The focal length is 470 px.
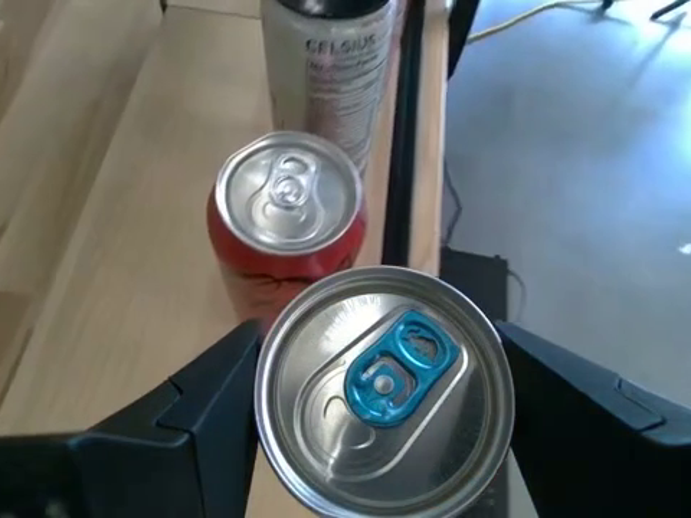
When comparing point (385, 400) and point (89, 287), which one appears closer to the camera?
point (385, 400)

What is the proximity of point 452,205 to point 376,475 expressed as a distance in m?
1.38

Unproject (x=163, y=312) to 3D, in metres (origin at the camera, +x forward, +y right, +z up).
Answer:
(0.283, -0.110, -0.033)

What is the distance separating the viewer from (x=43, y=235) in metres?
0.34

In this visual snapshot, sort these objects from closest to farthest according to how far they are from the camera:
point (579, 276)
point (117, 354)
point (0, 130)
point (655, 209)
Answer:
point (117, 354)
point (0, 130)
point (579, 276)
point (655, 209)

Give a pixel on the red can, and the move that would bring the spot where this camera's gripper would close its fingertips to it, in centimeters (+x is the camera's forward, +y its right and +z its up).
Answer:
(288, 216), offset (6.7, -3.1, 3.5)

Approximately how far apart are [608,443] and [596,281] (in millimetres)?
1463

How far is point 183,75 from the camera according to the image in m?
0.36

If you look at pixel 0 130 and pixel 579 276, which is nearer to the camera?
pixel 0 130

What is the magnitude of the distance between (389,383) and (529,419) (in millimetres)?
26

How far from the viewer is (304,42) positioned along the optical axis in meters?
0.18

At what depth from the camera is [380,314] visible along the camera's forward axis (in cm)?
10.0

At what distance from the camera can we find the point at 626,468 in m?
0.06

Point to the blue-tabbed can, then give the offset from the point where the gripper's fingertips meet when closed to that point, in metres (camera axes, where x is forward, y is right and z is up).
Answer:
[385,377], offset (-0.015, -0.002, -0.005)

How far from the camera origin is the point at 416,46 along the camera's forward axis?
43.7 centimetres

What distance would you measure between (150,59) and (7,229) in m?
0.17

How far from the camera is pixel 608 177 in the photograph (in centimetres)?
152.1

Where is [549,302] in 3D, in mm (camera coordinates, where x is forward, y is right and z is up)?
(1308, 570, -123)

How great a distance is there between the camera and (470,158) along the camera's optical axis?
1495 mm
